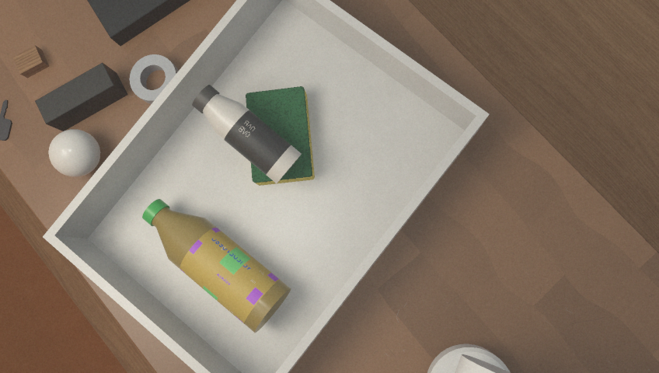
(1) What's the distance to the block @ (81, 97) from the camera position in cm? Leave out the unit.
Solution: 69.1
(2) Guess how far the spot at pixel (169, 204) is from the lens. I need it in cm. Leave out the unit.
Solution: 70.1
(3) Depth reading at the spot at pixel (259, 81) in cm? Leave out the unit.
Solution: 71.2
(4) In the actual world, the block @ (81, 97) is how far from the bottle @ (218, 265) in cm? Leave out the unit.
Solution: 26.9
(5) Can you tell me whether the spot at pixel (218, 81) or the bottle @ (218, 265) is closer to the camera?
Solution: bottle @ (218, 265)
(6) i need the depth for the spot at pixel (587, 233)
I need it in cm. Leave out the unit.
Solution: 65.4
(7) Work out how far the spot at pixel (92, 57) is from the camera's viewpoint. I need it in cm. Leave out the unit.
Solution: 74.0
(8) Checking: how far is the spot at pixel (455, 315) from my camera right now in cm? Leave out the unit.
Solution: 65.5
